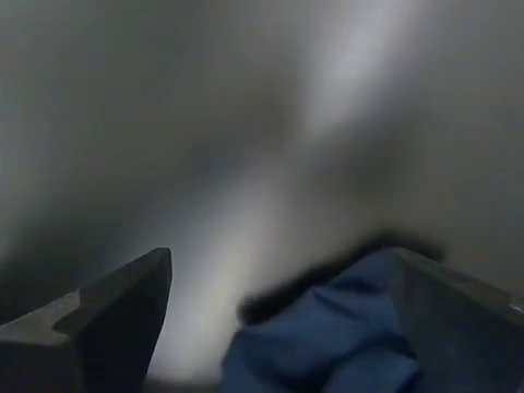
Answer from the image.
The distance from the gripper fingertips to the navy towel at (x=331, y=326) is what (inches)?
3.1
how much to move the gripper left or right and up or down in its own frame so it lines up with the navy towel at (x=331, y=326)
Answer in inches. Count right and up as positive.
[1.2, -2.3]
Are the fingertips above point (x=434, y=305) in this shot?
yes
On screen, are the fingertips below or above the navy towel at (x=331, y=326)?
above
